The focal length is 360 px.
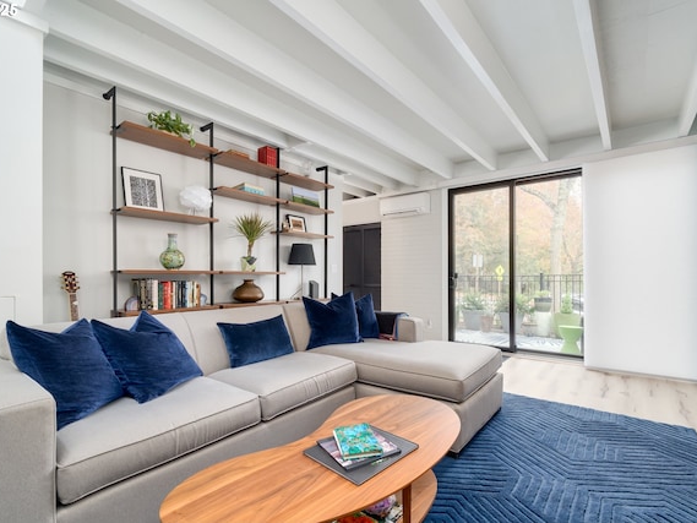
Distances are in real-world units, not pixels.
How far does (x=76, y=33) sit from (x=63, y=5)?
15 cm

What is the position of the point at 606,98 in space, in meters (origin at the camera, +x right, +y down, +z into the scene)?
(2.36, -1.49, 3.24)

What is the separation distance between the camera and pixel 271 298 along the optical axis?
13.7 feet

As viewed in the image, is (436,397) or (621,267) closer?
(436,397)

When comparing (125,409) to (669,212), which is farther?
(669,212)

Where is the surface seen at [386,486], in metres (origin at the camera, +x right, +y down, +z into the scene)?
(0.12, 0.71, 1.13)

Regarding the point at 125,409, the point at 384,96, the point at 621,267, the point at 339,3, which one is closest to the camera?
the point at 125,409

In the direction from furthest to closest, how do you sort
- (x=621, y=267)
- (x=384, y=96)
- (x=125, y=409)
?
1. (x=621, y=267)
2. (x=384, y=96)
3. (x=125, y=409)

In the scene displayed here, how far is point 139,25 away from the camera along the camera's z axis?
2267 mm

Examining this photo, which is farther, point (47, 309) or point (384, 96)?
point (384, 96)

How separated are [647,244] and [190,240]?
4.70 metres

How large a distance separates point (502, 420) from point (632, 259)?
8.56 ft

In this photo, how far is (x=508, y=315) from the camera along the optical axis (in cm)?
484

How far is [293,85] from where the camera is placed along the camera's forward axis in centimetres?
268

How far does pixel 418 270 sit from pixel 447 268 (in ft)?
1.55

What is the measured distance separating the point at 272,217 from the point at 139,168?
1429mm

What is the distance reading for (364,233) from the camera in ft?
22.5

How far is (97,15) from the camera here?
2.18 metres

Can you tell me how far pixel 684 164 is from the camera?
11.9 feet

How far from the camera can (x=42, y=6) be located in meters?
1.98

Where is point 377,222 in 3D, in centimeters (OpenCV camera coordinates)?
(54, -72, 657)

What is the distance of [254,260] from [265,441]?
2.08m

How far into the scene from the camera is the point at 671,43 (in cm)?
247
